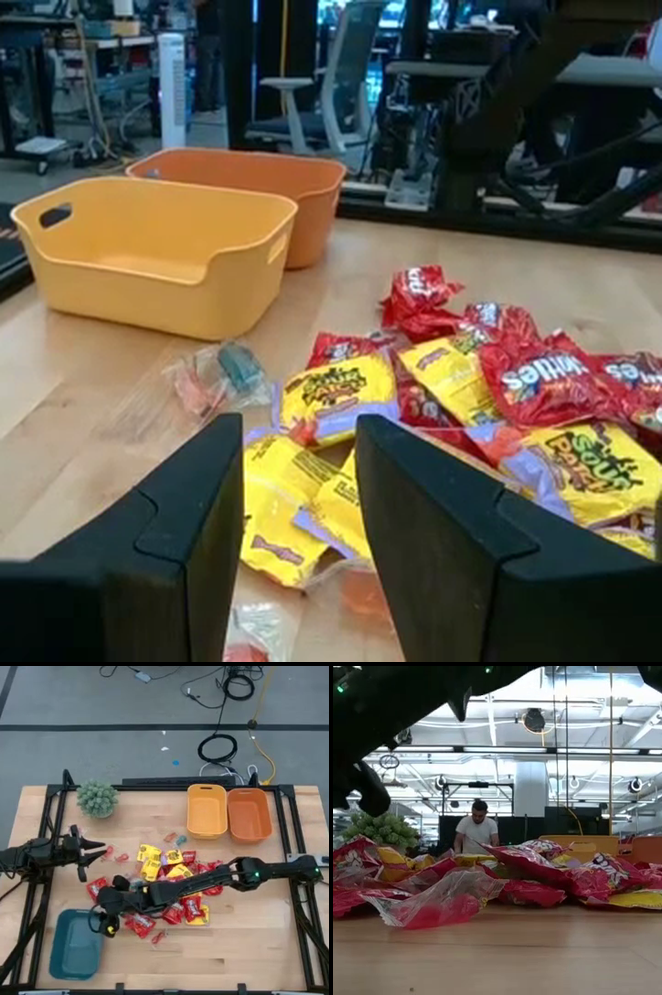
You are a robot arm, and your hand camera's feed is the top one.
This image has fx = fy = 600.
How far across, left or right, is the candy @ [484, 401] from the jaws, in metres?
Answer:
Right 0.114 metres
Tool tip moves 0.4 metres along its heading. Still short of the candy @ [484, 401] afterwards? Write 1 for yes and 0 for no.
Answer:
0
